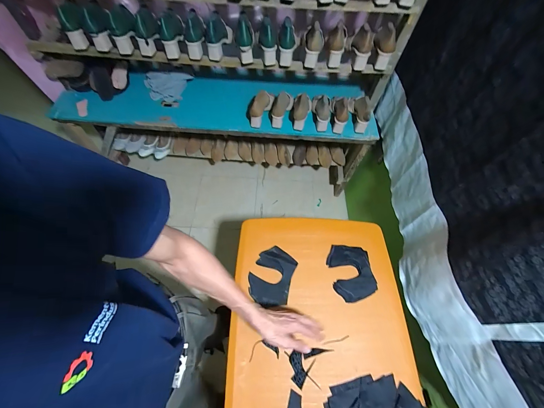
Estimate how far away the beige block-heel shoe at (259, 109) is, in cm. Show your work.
Opposite edges: (267, 92), (251, 126)
Real span across the view ≈ 17.8 cm
Span in pixels = √((267 - 251)² + (126 - 92)²) = 38 px
Focal length ≈ 240 px
Depth = focal length · real span / span in pixels = 240 · 17.8 / 38 = 112.4 cm
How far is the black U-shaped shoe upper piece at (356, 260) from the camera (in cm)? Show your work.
Opposite edges: (336, 244), (355, 302)
Real span across the view ≈ 18.6 cm
Span in pixels = √((355 - 336)² + (302 - 244)²) = 61 px
Depth = focal length · real span / span in pixels = 240 · 18.6 / 61 = 73.2 cm
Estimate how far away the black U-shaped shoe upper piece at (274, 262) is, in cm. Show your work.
Opposite edges: (279, 247), (262, 306)
Real span across the view ≈ 18.3 cm
Span in pixels = √((279 - 262)² + (306 - 247)²) = 61 px
Depth = focal length · real span / span in pixels = 240 · 18.3 / 61 = 72.0 cm
